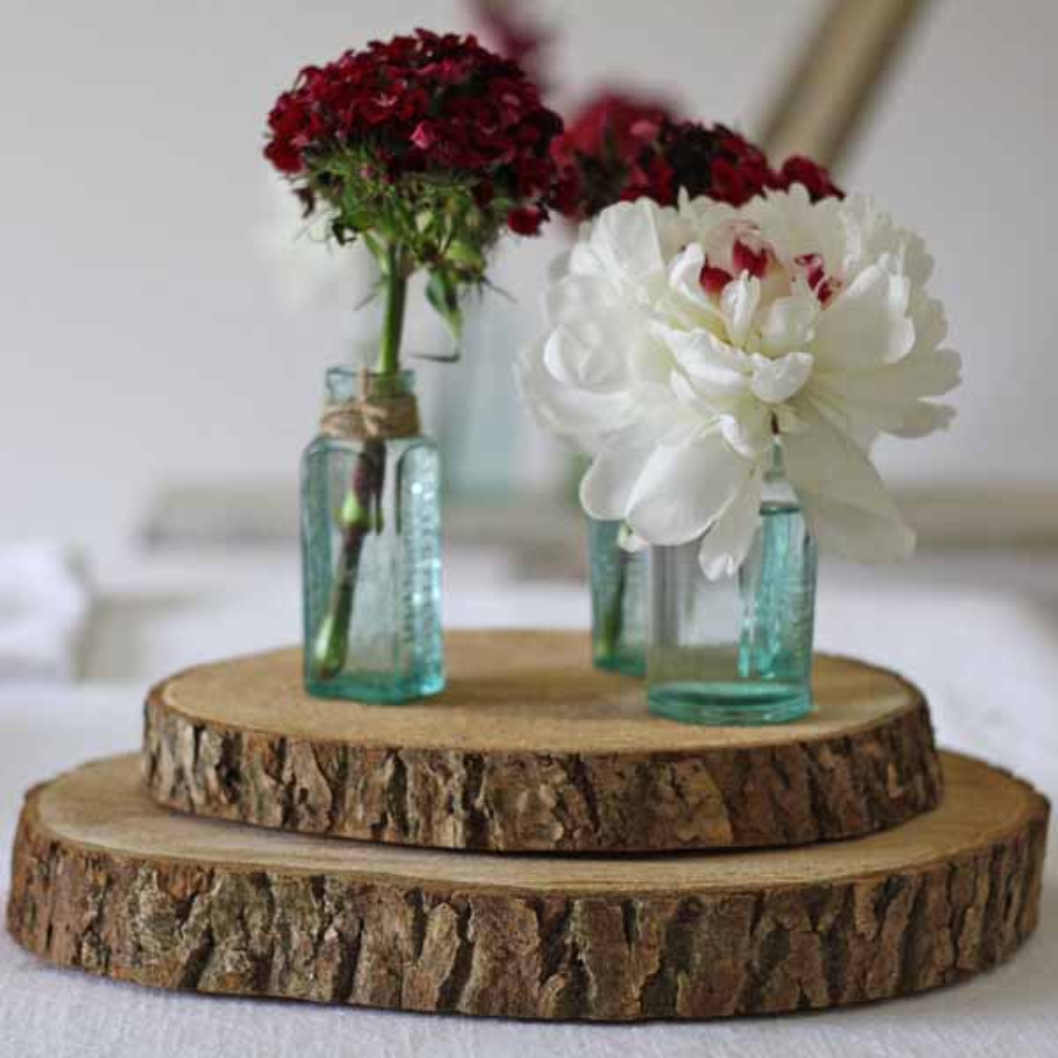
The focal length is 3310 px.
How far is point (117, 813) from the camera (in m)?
1.043
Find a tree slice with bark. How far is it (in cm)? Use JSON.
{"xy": [540, 759], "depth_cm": 98.9}
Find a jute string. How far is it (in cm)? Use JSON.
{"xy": [371, 417], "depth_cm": 106.9}
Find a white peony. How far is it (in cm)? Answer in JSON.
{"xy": [743, 365], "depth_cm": 98.0}
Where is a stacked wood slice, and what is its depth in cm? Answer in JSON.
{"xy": [529, 843], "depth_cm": 98.8}
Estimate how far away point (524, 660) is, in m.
1.151
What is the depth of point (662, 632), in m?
1.057
